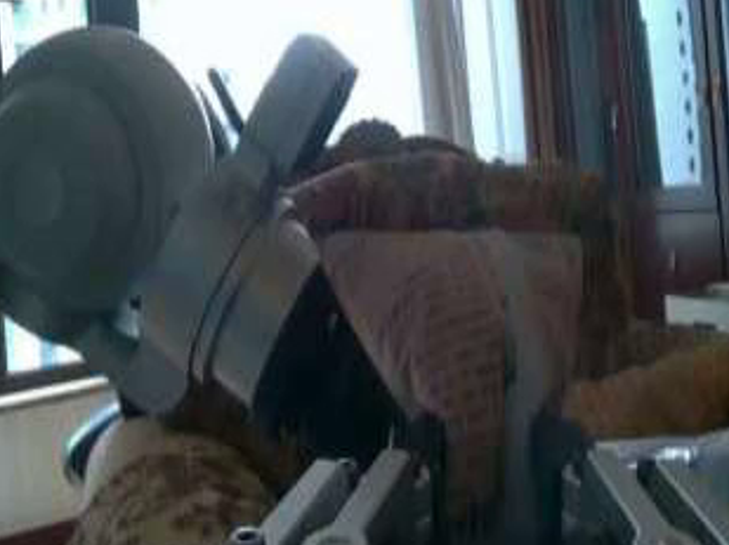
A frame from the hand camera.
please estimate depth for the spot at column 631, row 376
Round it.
132 cm

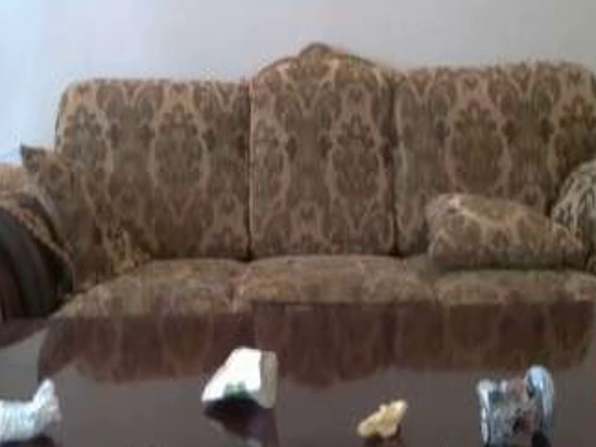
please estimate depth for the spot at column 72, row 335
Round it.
116 cm

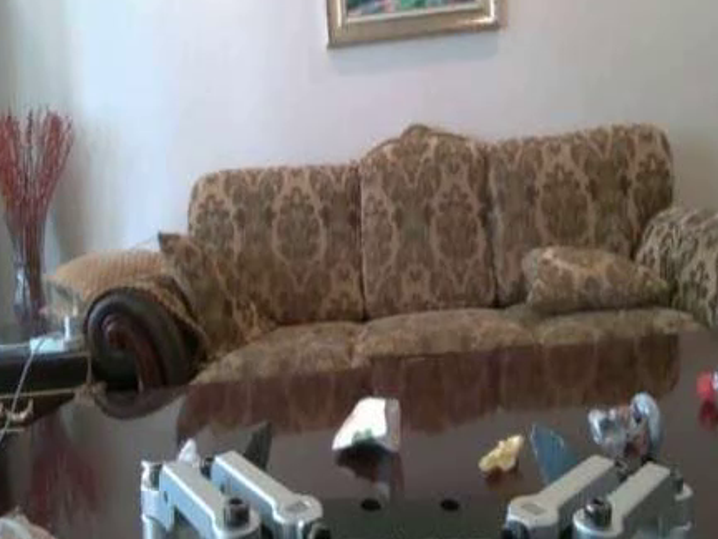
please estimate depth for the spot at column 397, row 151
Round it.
232 cm

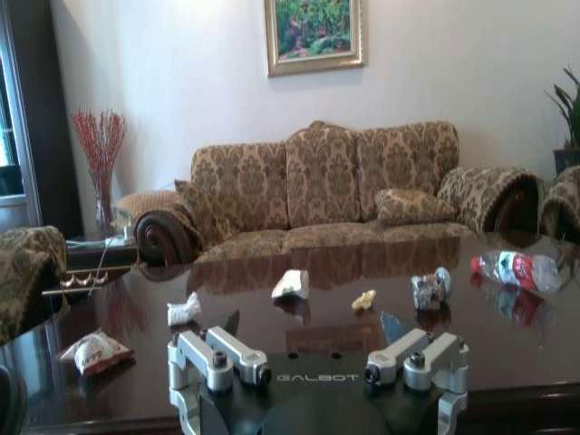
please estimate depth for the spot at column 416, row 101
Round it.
246 cm

